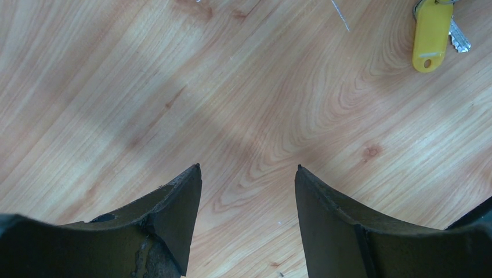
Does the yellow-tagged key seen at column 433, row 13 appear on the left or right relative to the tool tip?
right
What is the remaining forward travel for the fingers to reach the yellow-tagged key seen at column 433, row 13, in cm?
8.8
